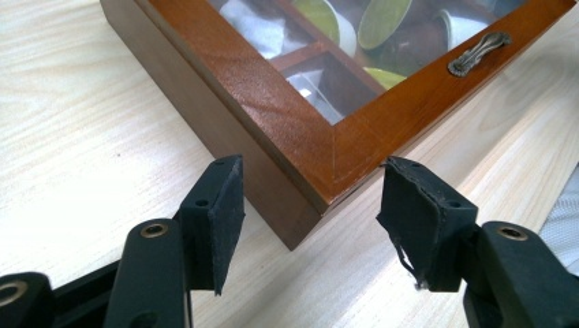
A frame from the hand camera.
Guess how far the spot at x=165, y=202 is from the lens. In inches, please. 5.6 inches
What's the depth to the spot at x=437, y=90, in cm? 13.1 centimeters
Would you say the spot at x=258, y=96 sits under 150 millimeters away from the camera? yep
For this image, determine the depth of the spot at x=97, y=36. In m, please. 0.188 meters
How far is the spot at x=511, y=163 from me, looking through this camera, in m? 0.206 meters
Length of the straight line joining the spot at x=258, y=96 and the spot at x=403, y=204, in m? 0.063 meters
